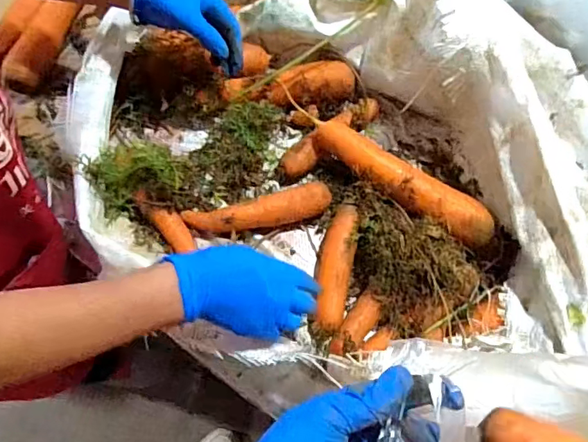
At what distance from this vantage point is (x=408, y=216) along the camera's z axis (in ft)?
1.789

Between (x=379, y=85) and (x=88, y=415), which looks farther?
(x=88, y=415)

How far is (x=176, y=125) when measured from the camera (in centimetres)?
61.2

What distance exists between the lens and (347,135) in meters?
0.572

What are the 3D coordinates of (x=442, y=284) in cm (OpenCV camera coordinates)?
(15.1, 6.4, 50.4)

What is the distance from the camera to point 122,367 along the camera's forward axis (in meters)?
1.184

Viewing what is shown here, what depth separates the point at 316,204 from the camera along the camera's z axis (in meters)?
0.557

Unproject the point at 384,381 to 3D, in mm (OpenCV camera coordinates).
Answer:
(52, 92, 285)

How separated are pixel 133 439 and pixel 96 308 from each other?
93.3cm

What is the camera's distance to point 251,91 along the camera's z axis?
1.963 feet

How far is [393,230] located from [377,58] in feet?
0.725

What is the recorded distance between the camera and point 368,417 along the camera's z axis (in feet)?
0.906

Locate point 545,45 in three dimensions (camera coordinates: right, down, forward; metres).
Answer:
(0.262, -0.182, 0.517)

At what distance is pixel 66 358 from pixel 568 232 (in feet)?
1.503

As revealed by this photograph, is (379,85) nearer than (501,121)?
No

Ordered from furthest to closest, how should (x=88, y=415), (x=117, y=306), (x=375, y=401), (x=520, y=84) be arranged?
(x=88, y=415), (x=520, y=84), (x=117, y=306), (x=375, y=401)

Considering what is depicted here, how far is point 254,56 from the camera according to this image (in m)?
0.620

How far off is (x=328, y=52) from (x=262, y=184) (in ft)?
0.605

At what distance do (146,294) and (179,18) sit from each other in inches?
11.34

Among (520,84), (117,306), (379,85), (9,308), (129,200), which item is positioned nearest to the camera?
(9,308)

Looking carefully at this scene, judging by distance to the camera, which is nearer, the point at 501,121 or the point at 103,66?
the point at 501,121

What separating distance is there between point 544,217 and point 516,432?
0.894 feet

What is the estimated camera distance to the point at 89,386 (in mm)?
1186
